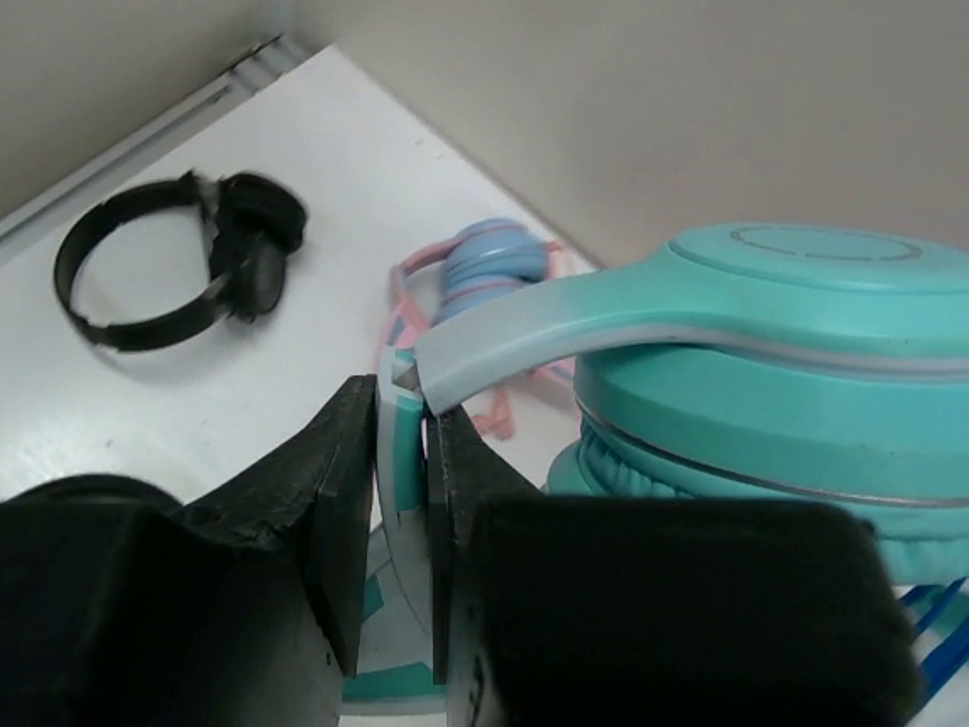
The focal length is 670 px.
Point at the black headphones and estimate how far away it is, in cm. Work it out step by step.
Pixel: (252, 220)
Edges: (59, 295), (306, 218)
Span in pixels = √((306 − 59)² + (295 − 218)²) = 259 px
Real span ≈ 17.7 cm
Depth = focal length × real span ÷ span in pixels = 670 × 17.7 ÷ 259 = 45.8 cm
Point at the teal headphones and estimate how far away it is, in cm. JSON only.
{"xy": [778, 362], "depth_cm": 10.6}
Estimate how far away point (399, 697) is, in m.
0.139
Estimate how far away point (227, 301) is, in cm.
45.3
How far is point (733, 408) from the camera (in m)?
0.109
